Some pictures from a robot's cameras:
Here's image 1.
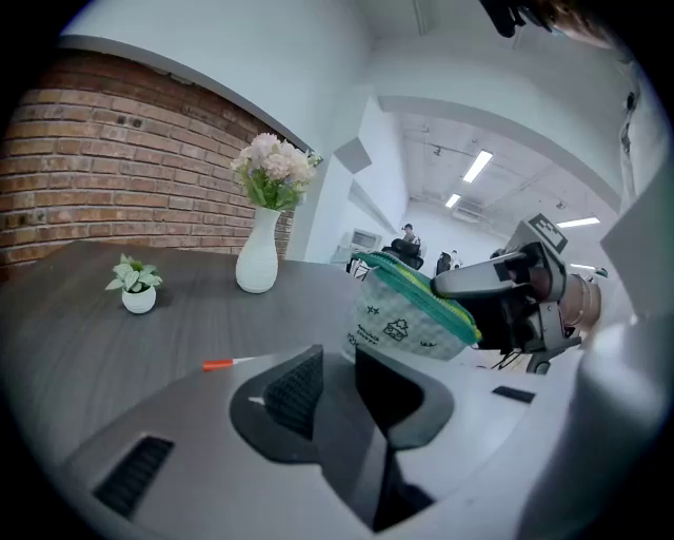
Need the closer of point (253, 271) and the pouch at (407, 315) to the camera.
pouch at (407, 315)

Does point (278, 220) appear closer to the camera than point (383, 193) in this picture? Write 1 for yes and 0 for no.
1

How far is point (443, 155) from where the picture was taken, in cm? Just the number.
240.8

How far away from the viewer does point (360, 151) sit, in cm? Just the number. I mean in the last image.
105.7

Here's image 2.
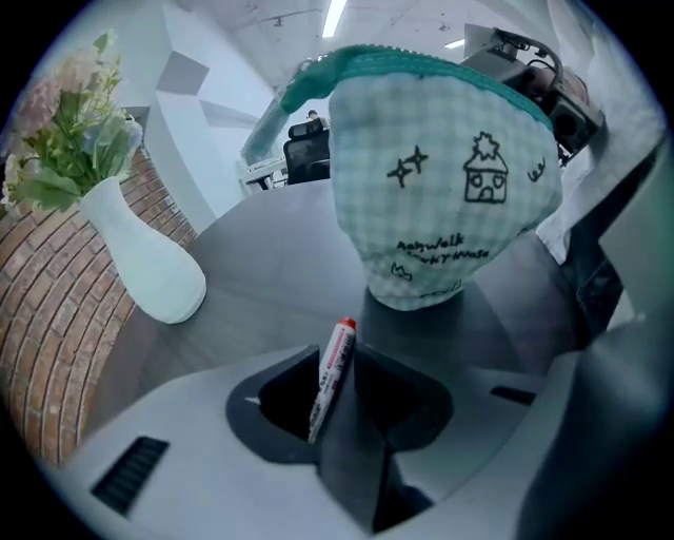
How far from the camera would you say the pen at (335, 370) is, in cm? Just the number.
10.0

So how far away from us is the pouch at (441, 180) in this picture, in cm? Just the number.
5.4

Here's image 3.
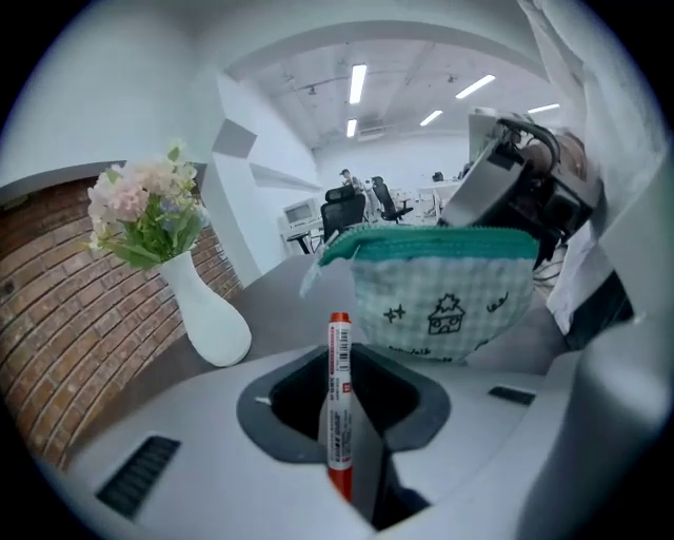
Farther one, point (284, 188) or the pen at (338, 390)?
point (284, 188)

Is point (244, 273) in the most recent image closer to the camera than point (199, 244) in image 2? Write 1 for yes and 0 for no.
0

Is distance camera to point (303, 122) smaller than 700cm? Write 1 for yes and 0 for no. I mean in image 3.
1

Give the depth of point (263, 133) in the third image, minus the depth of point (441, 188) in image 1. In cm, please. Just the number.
-220.0

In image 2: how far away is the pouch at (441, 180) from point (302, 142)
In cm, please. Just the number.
163.7

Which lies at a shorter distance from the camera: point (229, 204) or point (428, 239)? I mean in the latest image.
point (428, 239)

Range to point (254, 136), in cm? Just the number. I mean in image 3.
89.6

